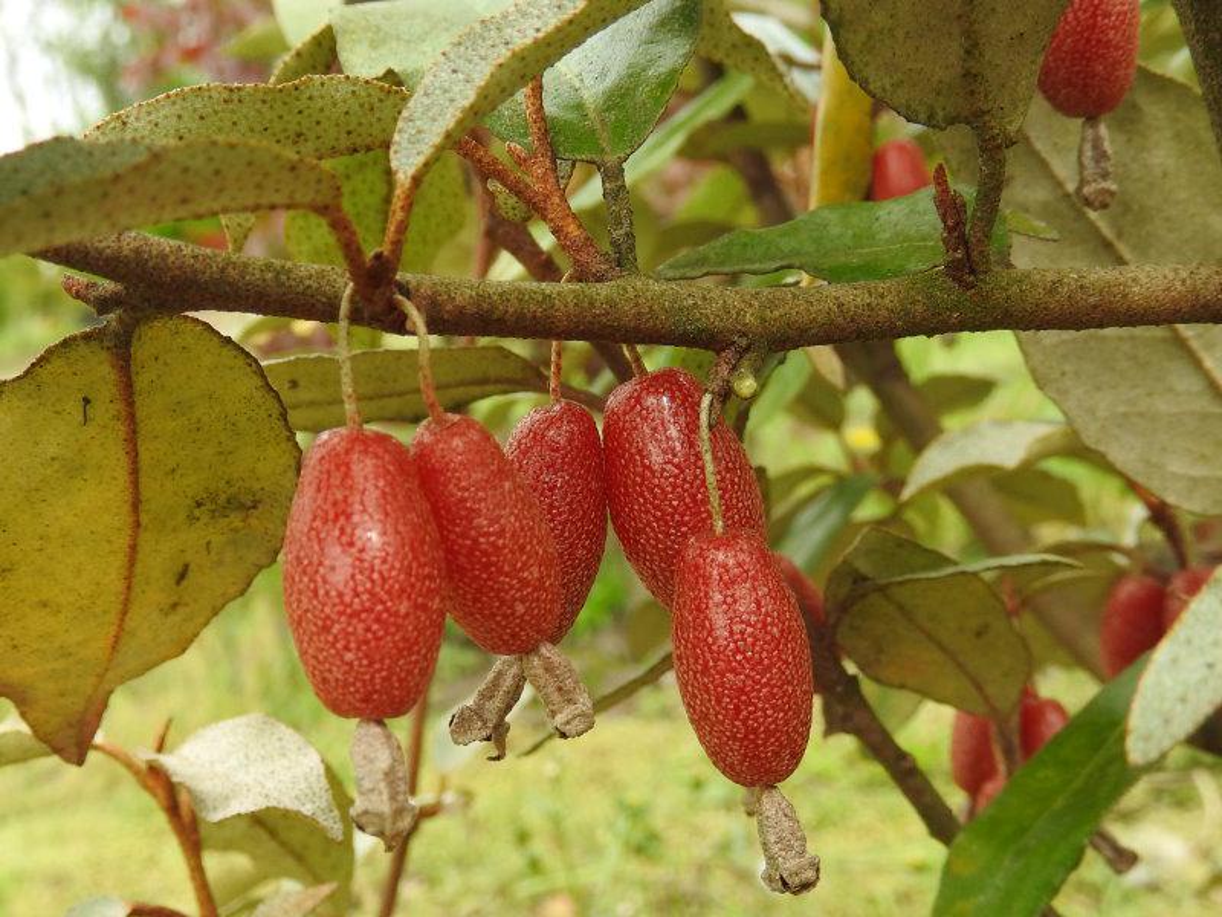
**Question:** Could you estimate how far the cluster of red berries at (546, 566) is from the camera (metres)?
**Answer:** 0.128 meters.

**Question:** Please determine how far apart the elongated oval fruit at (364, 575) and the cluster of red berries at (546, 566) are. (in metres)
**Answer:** 0.014 meters.

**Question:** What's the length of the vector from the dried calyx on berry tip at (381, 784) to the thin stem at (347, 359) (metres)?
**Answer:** 0.027 meters.

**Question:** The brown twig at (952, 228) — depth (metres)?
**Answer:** 0.134 meters.

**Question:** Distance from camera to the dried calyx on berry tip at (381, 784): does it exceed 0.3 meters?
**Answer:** No.

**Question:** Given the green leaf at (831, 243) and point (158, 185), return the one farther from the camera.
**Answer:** The green leaf at (831, 243).

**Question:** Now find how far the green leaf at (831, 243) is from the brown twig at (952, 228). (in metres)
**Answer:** 0.018 meters.

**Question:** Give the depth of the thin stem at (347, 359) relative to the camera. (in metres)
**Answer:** 0.127 meters.

